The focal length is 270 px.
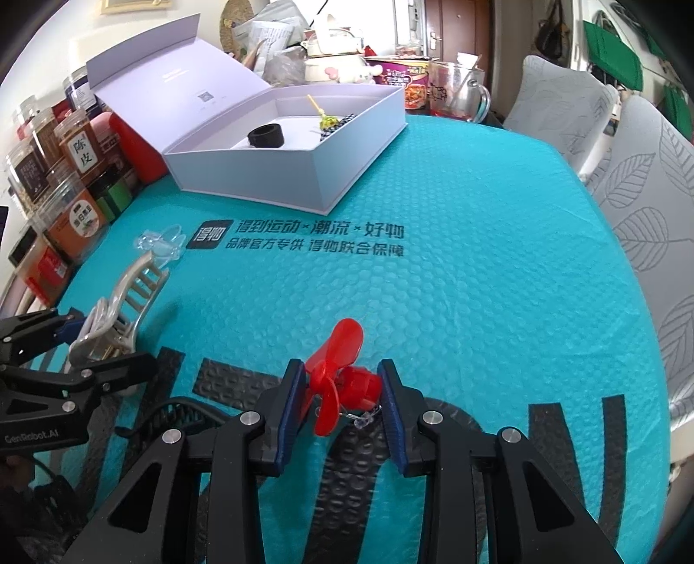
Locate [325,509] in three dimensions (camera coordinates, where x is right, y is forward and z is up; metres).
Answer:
(-0.007, 0.092, -0.096)

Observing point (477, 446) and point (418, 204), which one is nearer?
point (477, 446)

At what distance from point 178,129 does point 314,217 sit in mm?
241

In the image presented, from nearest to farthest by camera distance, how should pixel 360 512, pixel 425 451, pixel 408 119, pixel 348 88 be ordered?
pixel 425 451 → pixel 360 512 → pixel 348 88 → pixel 408 119

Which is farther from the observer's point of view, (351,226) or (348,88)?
(348,88)

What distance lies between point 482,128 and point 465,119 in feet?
0.12

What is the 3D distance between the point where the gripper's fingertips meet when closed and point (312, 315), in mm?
39

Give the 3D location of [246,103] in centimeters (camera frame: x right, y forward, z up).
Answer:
(-14.1, 30.4, 28.7)

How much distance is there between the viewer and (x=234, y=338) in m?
0.15

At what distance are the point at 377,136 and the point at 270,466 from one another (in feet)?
0.91

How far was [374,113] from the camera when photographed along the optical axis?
0.21 metres

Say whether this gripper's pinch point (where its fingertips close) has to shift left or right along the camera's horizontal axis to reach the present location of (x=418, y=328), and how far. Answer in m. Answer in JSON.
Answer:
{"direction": "right", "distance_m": 0.041}

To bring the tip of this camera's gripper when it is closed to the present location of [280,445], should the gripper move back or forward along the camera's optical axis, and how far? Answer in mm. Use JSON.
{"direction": "back", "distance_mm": 62}

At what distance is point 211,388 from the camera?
131 millimetres

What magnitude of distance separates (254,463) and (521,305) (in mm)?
164

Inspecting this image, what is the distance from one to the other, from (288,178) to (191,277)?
0.351 feet

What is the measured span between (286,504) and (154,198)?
38.4 cm

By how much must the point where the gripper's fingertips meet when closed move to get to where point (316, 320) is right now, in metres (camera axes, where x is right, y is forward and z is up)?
(-0.015, 0.022, 0.022)

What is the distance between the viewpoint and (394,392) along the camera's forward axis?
0.09 m

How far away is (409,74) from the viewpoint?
337mm

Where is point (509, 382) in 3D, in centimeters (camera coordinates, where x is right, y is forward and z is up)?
(8.9, 11.6, -4.5)

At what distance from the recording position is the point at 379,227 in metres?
0.19

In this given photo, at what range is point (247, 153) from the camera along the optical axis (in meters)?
0.18

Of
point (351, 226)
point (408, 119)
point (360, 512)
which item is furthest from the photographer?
point (408, 119)

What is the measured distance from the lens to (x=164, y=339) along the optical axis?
6.02 inches

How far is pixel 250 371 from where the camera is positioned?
0.14 metres

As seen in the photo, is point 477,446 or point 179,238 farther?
point 179,238
